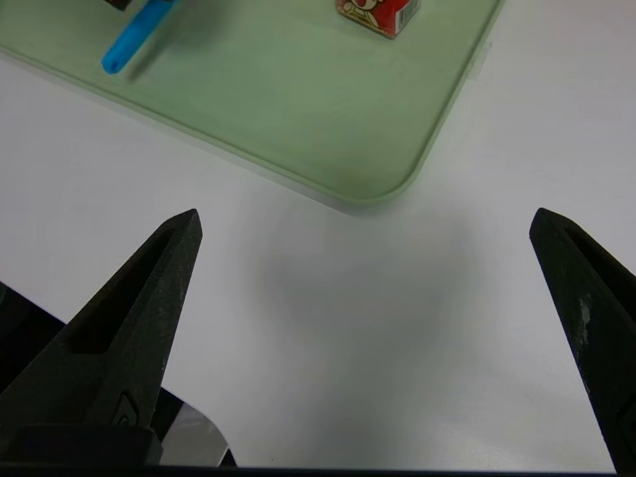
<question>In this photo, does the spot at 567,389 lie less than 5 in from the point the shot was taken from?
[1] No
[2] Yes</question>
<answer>[1] No</answer>
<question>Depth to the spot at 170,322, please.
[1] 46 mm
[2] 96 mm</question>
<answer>[2] 96 mm</answer>
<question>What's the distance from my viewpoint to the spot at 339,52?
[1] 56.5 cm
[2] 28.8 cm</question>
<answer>[2] 28.8 cm</answer>
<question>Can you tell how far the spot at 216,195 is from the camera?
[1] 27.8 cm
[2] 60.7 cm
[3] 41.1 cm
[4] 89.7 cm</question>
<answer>[1] 27.8 cm</answer>
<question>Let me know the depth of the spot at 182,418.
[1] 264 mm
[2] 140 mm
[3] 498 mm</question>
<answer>[1] 264 mm</answer>
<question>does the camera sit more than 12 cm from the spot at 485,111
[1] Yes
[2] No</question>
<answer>[1] Yes</answer>
